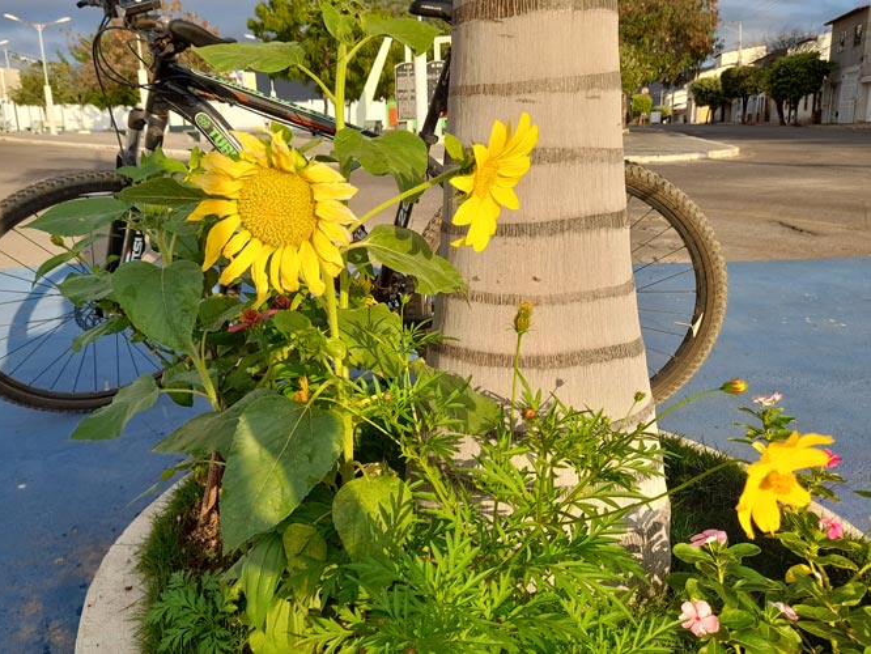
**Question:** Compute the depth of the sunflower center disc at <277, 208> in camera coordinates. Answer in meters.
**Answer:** 0.973 meters

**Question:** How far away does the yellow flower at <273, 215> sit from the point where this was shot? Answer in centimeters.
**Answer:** 97.5 centimeters

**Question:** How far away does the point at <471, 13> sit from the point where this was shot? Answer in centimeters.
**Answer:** 116.0 centimeters

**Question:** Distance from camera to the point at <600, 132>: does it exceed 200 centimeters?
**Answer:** no

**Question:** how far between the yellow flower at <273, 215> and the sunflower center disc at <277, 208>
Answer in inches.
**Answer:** 0.3 inches

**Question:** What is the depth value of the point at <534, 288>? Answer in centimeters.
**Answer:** 116.9 centimeters

